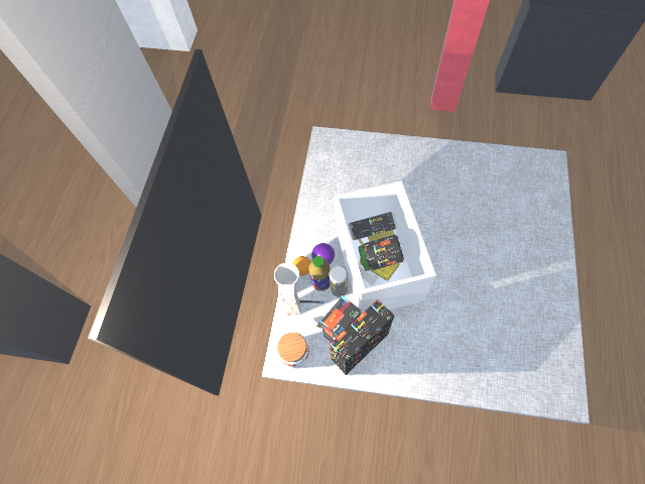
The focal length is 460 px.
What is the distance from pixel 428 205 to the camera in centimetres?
151.8

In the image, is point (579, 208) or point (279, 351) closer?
point (279, 351)

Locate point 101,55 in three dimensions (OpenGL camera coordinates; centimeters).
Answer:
(-90.8, 76.4, -190.7)

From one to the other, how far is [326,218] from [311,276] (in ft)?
0.876

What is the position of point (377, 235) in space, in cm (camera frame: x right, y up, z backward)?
(16.2, 1.9, -134.1)

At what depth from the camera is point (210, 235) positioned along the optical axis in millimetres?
1717

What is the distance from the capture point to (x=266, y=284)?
2.275 m

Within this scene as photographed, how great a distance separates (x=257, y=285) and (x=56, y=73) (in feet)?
3.941

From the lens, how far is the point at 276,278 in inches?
52.47

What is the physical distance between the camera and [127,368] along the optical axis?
84.12 inches

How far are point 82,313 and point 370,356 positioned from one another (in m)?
1.560

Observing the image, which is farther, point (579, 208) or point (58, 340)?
point (579, 208)

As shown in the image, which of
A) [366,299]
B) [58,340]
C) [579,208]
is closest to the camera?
[366,299]

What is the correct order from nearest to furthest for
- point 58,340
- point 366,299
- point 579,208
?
1. point 366,299
2. point 58,340
3. point 579,208

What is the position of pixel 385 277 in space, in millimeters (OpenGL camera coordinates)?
(178, -101, -1282)

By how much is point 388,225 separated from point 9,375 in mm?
1957

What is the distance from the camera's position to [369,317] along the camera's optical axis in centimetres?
116.1

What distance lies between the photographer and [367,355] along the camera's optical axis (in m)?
1.320

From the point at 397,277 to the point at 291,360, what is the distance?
419mm

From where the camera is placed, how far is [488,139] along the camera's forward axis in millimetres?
2577

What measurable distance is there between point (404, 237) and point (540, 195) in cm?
51.9

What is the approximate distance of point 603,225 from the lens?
231.5cm
